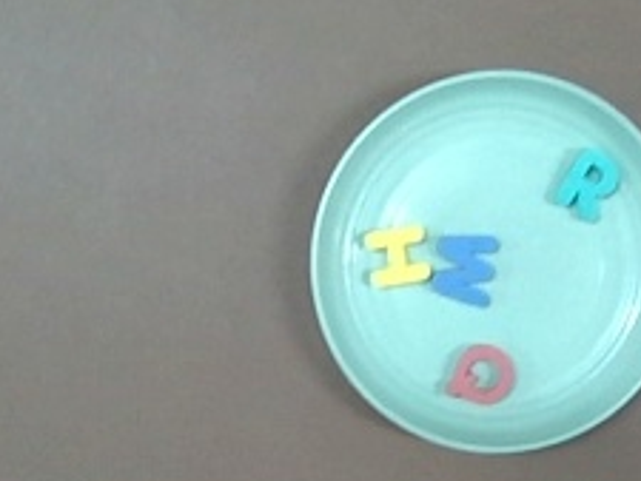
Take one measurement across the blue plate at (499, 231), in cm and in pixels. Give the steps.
Physical size ≈ 20.0 cm
Opposite edges: (499, 72), (499, 451)
Size in the image = 451 - 72 = 379 px
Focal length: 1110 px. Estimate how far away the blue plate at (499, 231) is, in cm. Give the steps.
Depth = focal length * physical size / size in the image = 1110 * 20.0 / 379 = 58.6 cm
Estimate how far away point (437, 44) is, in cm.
58.9
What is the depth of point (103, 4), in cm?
57.3
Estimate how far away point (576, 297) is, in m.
0.607
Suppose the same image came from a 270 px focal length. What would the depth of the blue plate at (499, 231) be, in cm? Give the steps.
Depth = focal length * physical size / size in the image = 270 * 20.0 / 379 = 14.2 cm
